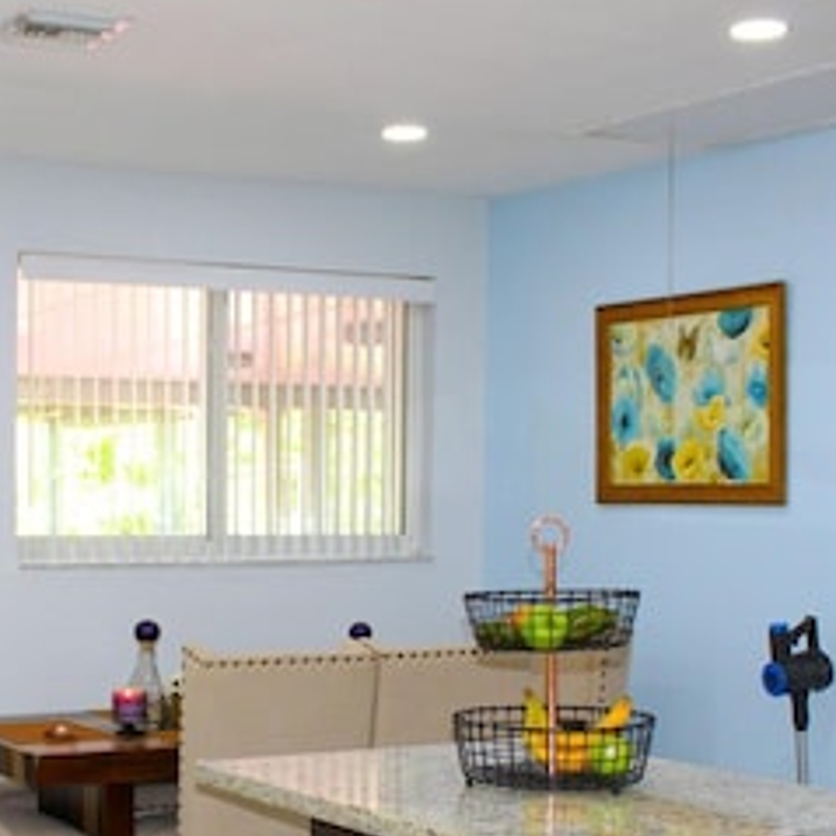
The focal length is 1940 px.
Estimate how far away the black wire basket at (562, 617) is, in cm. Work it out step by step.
Edges: (466, 622), (636, 619)
Actual size ≈ 28.7 cm
Size in the image = √((636 − 466)² + (622 − 619)²) = 170 px
Depth = focal length × actual size ÷ size in the image = 1940 × 28.7 ÷ 170 = 327.5 cm
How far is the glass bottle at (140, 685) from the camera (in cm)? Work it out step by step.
Edges: (139, 620), (138, 735)
Actual size ≈ 34.3 cm
Size in the image = √((139 − 138)² + (735 − 620)²) = 115 px
Depth = focal length × actual size ÷ size in the image = 1940 × 34.3 ÷ 115 = 578.6 cm
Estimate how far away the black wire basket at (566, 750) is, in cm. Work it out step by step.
Edges: (453, 741), (652, 746)
Actual size ≈ 35.6 cm
Size in the image = √((652 − 453)² + (746 − 741)²) = 199 px
Depth = focal length × actual size ÷ size in the image = 1940 × 35.6 ÷ 199 = 347.1 cm
